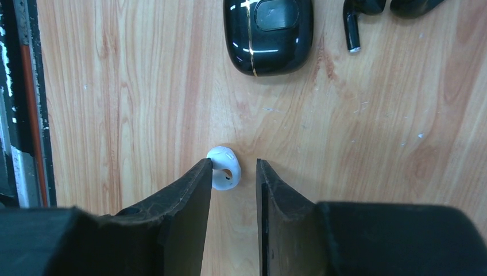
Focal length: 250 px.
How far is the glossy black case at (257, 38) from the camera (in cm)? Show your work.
Physical size ≈ 4.2 cm
Opposite edges: (225, 38), (312, 38)
Apparent size = 312 - 225 = 87 px
Distance from the camera = focal length · physical size / apparent size = 250 · 4.2 / 87 = 12.1 cm
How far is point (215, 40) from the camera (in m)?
0.146
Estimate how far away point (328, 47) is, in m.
0.131
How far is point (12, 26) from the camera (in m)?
0.195
